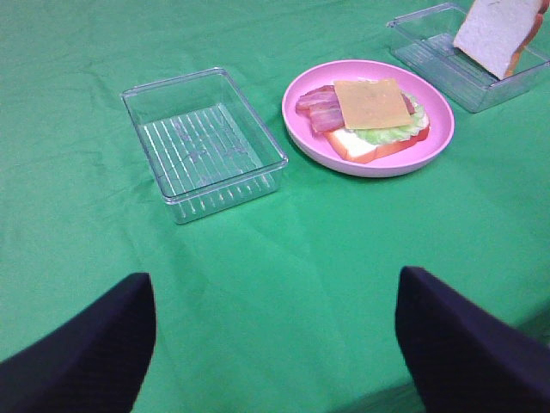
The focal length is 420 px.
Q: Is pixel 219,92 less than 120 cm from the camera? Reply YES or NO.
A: YES
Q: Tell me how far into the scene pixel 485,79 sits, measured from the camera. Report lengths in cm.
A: about 62.8 cm
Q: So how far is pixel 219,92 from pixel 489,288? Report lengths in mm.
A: about 389 mm
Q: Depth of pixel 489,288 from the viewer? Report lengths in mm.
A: about 404 mm
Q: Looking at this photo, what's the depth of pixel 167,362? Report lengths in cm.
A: about 35.1 cm
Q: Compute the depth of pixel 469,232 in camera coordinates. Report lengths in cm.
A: about 44.6 cm
